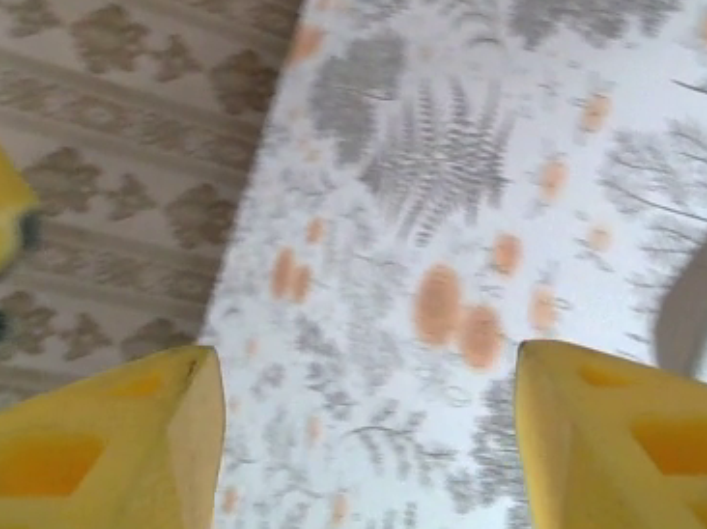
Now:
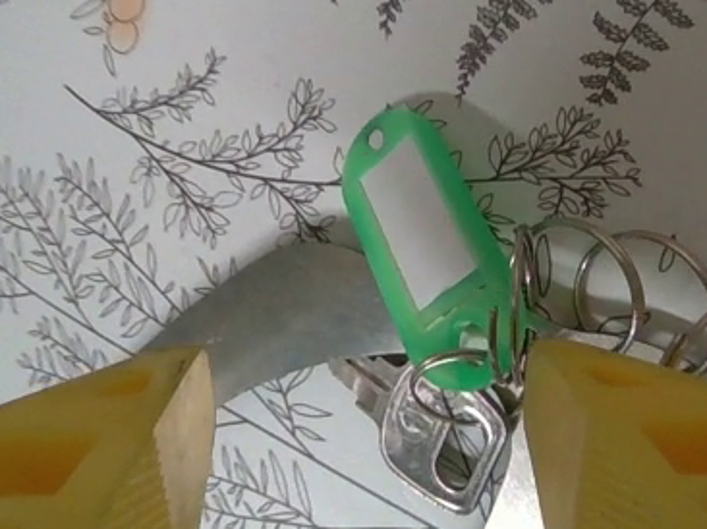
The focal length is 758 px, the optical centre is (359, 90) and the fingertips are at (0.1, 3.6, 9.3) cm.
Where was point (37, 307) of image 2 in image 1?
[655, 212]
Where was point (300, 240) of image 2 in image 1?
out of view
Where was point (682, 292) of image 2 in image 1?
out of view
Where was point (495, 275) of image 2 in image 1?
out of view
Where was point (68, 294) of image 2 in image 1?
[678, 199]
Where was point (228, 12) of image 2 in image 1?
out of view
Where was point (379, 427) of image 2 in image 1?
out of view
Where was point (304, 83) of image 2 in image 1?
out of view
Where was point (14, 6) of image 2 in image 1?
[640, 47]
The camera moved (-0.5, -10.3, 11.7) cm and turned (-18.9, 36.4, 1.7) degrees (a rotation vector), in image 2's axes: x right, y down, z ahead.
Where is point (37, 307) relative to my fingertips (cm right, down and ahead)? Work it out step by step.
Match in image 1: (655, 212)
Lens distortion: small
With the camera's turn undone = (655, 212) rotated by (18.9, -36.4, -1.7) degrees = (150, -50)
Disparity in y = -50 − 307 = -357 px
Pixels from centre = -50 − 90 = -140 px
Depth = (focal length × move down − pixels from centre × move ahead) ÷ disparity = (758 × (-10.3) − (-140) × 11.7) ÷ (-357) = (-7807.4 − (-1638)) ÷ (-357) = -6169.4 ÷ (-357) = 17.3 cm
Right of the camera = (x − centre x) × depth ÷ focal length = (37 − 359) × 17.3 ÷ 758 = -7.3 cm
Down from the camera = (y − centre y) × depth ÷ focal length = (307 − 90) × 17.3 ÷ 758 = 5.0 cm
Offset = (right, down, depth) − fingertips = (-7.3, 5.0, 17.3) − (0.1, 3.6, 9.3) = (-7.4, 1.4, 8.0) cm
Would the fingertips close on that exact spot? no
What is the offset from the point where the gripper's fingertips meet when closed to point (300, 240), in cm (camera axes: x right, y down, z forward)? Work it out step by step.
Match in image 1: out of view, so can't triangulate
Estimated depth ≈ 14.3 cm
Right of the camera = (x − centre x) × depth ÷ focal length = (300 − 359) × 14.3 ÷ 758 = -1.1 cm
Down from the camera = (y − centre y) × depth ÷ focal length = (240 − 90) × 14.3 ÷ 758 = 2.8 cm
Offset = (right, down, depth) − fingertips = (-1.1, 2.8, 14.3) − (0.1, 3.6, 9.3) = (-1.2, -0.8, 5.0) cm
Would the fingertips close on that exact spot? no
